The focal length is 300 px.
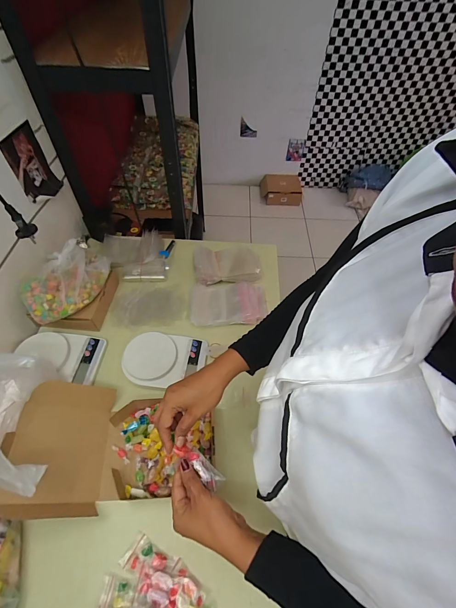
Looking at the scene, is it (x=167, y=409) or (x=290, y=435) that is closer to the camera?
(x=290, y=435)

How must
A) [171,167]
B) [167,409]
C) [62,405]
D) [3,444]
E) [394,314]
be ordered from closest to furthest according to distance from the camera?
[394,314] → [167,409] → [3,444] → [62,405] → [171,167]

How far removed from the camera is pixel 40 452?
0.52m

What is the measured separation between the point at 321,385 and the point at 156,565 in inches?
17.33

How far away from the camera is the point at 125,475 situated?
21.77 inches

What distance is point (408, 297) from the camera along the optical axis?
223 millimetres

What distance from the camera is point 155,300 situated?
0.78m

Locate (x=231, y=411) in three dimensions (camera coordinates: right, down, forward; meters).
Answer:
(0.007, 0.228, 0.632)

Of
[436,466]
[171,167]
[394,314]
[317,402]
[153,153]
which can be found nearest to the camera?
[436,466]

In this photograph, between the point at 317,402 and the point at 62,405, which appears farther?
the point at 62,405

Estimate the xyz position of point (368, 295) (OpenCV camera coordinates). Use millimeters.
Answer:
(118, -7, 251)

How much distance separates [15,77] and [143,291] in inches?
20.09

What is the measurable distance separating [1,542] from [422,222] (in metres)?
0.69

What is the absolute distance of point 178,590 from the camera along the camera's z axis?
45.6 cm

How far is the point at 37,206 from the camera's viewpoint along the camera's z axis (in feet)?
2.27

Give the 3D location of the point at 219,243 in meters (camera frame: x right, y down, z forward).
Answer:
(-0.026, -0.180, 0.896)

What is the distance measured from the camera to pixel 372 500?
0.20 m

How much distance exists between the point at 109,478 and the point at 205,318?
1.245 feet

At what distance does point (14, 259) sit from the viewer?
68.8 cm

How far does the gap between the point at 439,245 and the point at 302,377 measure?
0.15m

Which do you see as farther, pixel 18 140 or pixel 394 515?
pixel 18 140

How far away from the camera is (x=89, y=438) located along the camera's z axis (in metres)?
0.57
